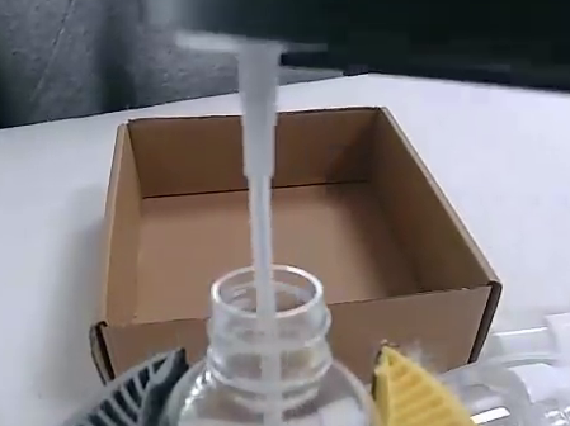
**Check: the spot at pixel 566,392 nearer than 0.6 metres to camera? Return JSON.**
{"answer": true}

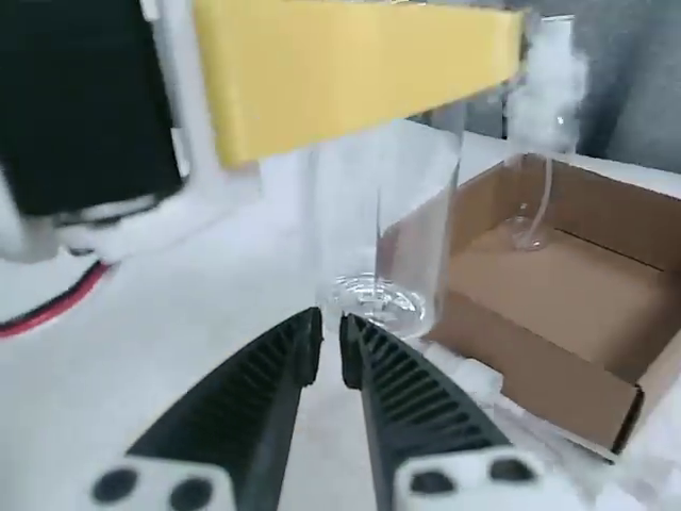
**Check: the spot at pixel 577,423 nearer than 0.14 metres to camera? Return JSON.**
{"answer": false}

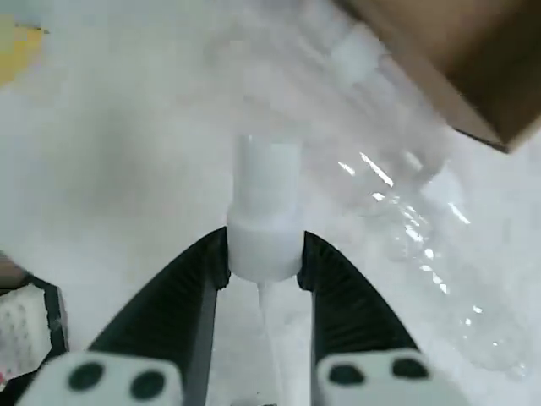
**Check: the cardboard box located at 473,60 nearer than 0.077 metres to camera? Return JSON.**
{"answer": false}

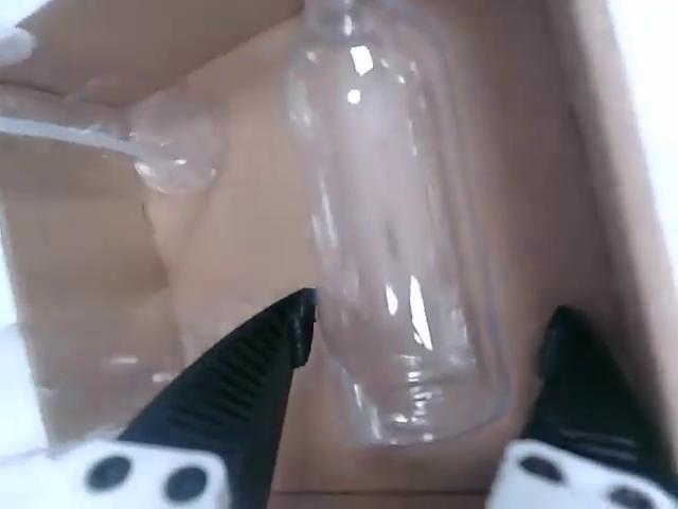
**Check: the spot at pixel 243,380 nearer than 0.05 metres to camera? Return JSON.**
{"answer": false}

